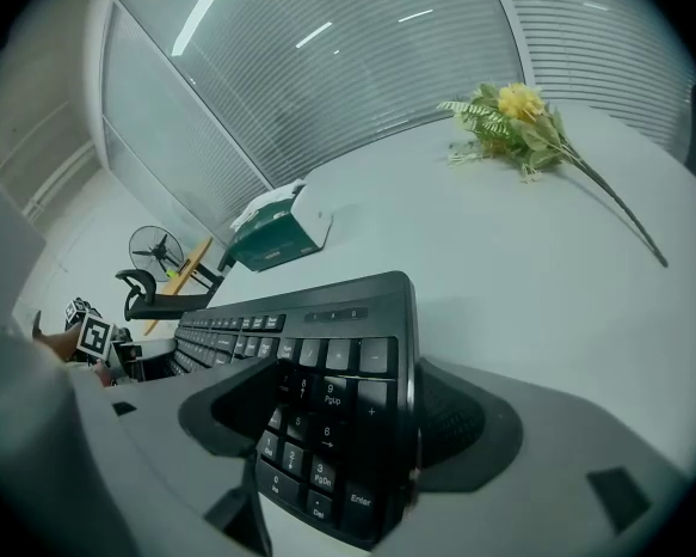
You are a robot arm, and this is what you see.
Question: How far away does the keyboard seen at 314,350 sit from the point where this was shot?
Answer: 10.4 centimetres.

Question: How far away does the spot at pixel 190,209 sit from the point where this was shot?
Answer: 117.3 centimetres.

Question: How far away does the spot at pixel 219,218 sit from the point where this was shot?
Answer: 117.6 centimetres.

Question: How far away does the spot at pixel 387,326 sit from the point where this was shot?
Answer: 9.7 centimetres.

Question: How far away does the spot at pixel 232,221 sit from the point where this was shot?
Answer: 116.5 centimetres.

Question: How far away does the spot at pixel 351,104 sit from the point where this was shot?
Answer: 42.7 centimetres.

